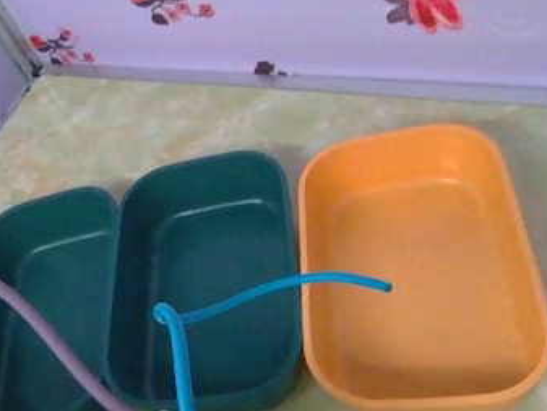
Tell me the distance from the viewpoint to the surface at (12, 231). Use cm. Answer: Roughly 64.5 centimeters.
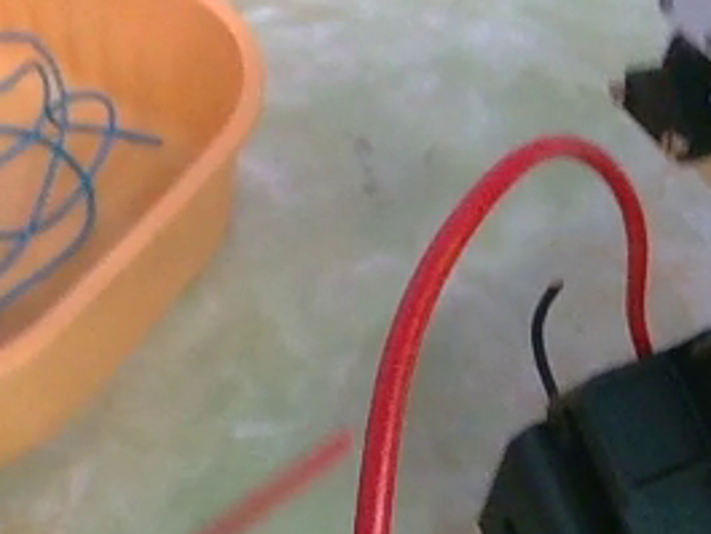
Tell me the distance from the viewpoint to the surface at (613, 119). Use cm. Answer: Roughly 38.8 centimeters.
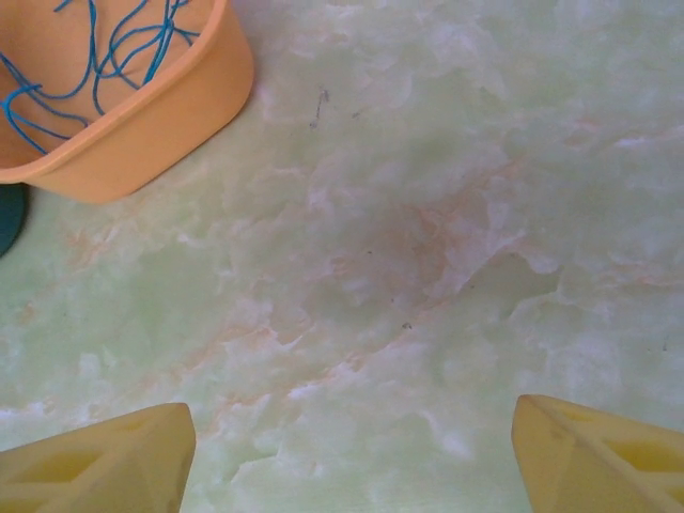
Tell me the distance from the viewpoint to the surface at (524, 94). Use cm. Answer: Roughly 22.1 centimeters.
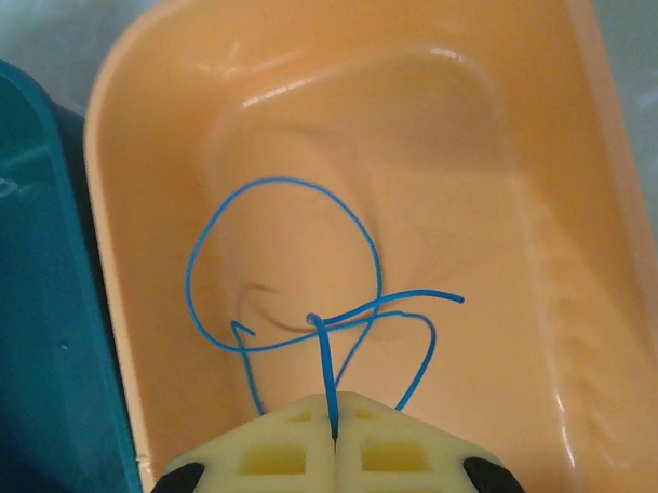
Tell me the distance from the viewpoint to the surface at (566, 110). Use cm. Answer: Roughly 12.6 centimeters.
